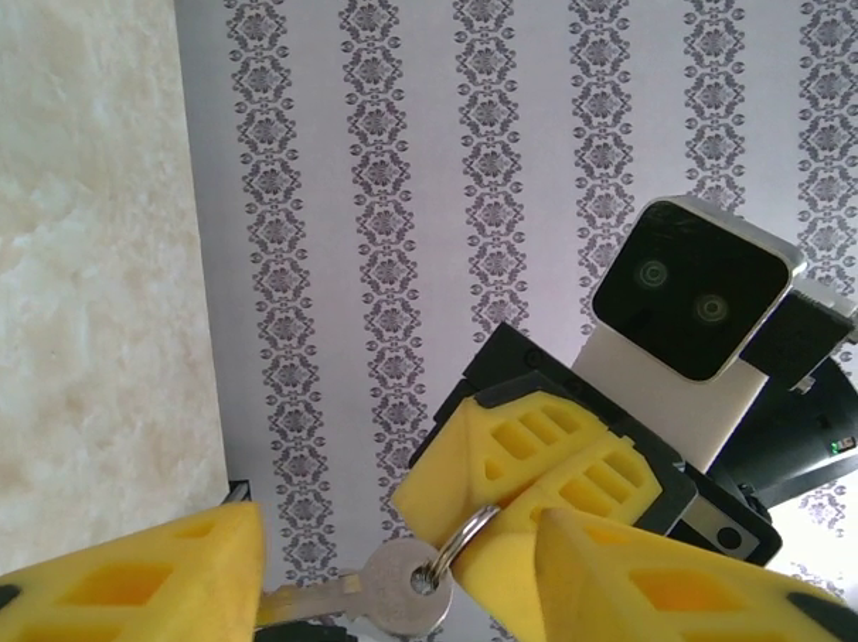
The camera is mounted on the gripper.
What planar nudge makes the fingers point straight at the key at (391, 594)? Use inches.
0.1 to the left / 0.6 down

